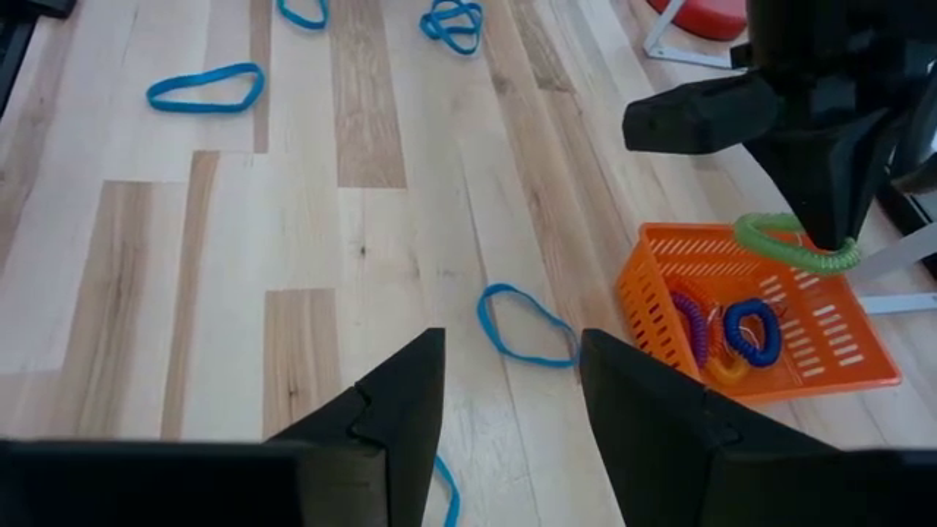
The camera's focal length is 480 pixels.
Relative to my gripper, is the orange tray at 835,360 on the left or the right?
right
How much more forward travel do the fingers need to be level with the orange tray at 835,360? Answer in centimeters.
approx. 18.0 centimeters
